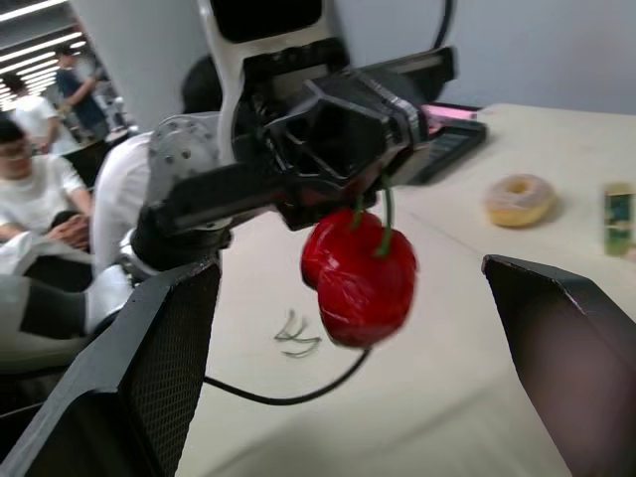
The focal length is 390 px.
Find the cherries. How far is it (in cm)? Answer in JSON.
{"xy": [359, 268], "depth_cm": 9.4}
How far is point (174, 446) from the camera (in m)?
0.07
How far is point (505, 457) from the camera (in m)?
0.26
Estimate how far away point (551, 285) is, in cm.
7.4
